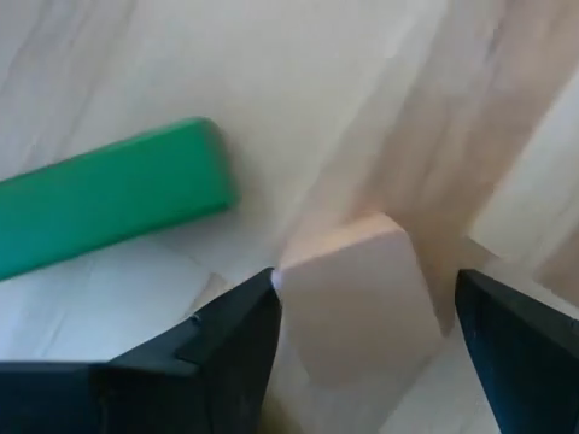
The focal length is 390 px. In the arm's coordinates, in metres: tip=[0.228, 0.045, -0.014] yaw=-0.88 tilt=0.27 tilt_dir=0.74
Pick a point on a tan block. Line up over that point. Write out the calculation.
Tan block: at (357, 295)
Going straight down, the gripper lands at: (377, 288)
Error right in the image: about -0.006 m
Error up in the image: about 0.004 m
Image right, in the arm's axes = (cos(yaw), sin(yaw)) = (cos(-0.88), sin(-0.88)) = (0.637, -0.771)
Image up, in the arm's axes = (-sin(yaw), cos(yaw)) = (0.771, 0.637)
Move = error right * image right + error up * image up = -0.006 * (0.637, -0.771) + 0.004 * (0.771, 0.637) = (-0.001, 0.007) m
Goal = tip + move = (0.228, 0.045) + (-0.001, 0.007) = (0.227, 0.052) m
Length of the move = sqrt((-0.001)^2 + 0.007^2) = 0.007 m
Lined up before the move (within 0.02 m)? 0.007 < 0.02, so yes
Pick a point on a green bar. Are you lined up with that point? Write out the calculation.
Green bar: at (86, 201)
Going straight down, the gripper lands at: (377, 288)
Error right in the image: about -0.073 m
Error up in the image: about 0.026 m
Image right, in the arm's axes = (cos(yaw), sin(yaw)) = (cos(-0.88), sin(-0.88)) = (0.637, -0.771)
Image up, in the arm's axes = (-sin(yaw), cos(yaw)) = (0.771, 0.637)
Move = error right * image right + error up * image up = -0.073 * (0.637, -0.771) + 0.026 * (0.771, 0.637) = (-0.026, 0.073) m
Goal = tip + move = (0.228, 0.045) + (-0.026, 0.073) = (0.202, 0.118) m
Length of the move = sqrt((-0.026)^2 + 0.073^2) = 0.077 m
Lined up (within 0.02 m)? 0.077 >= 0.02, so no
